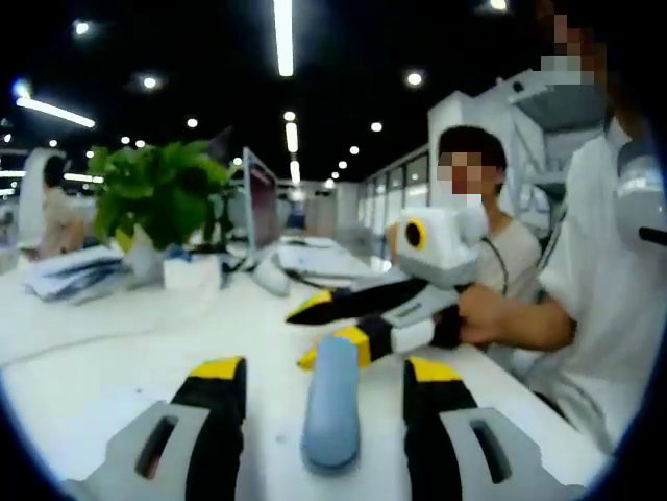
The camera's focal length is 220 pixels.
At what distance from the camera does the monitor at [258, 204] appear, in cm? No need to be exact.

about 49 cm

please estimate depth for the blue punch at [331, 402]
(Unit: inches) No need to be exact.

about 3 in

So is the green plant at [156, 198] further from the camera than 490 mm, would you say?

no

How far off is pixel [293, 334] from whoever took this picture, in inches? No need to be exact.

about 9 in

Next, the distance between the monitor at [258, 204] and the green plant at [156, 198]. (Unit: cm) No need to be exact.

about 27 cm

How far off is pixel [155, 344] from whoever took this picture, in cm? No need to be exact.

about 15 cm

